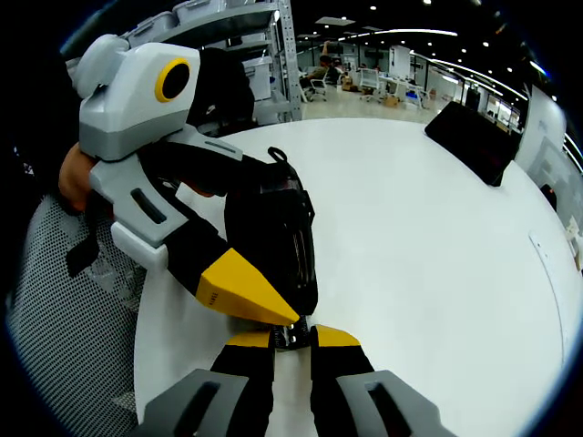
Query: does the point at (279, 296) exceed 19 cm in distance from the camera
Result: No.
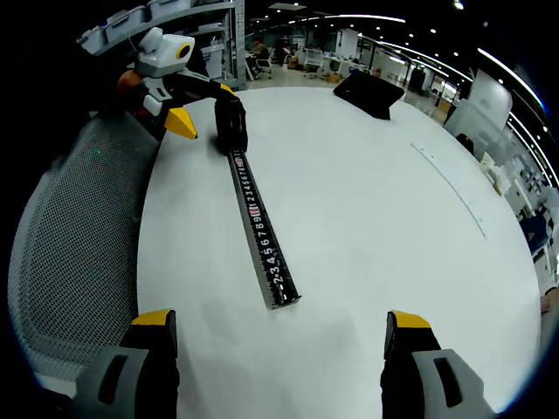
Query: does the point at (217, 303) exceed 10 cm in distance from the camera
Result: Yes.
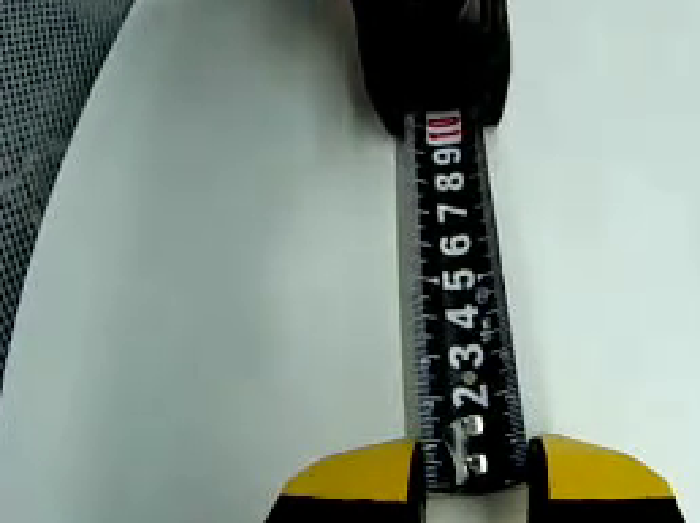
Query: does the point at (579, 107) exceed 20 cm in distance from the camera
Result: No.
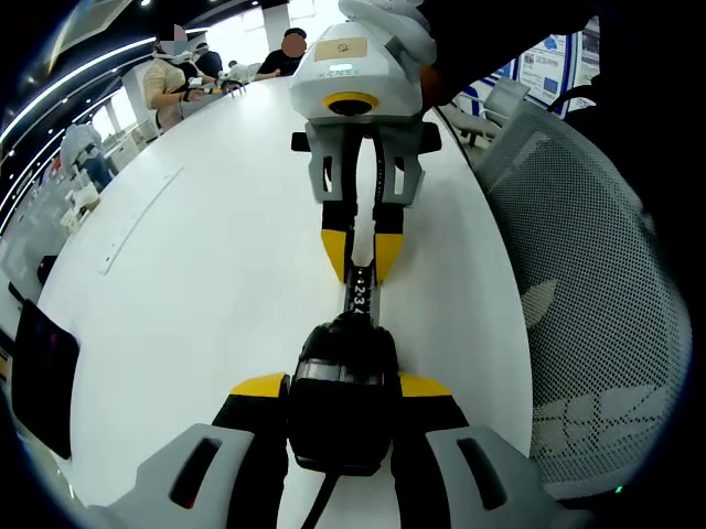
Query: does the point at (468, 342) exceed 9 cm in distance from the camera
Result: Yes.
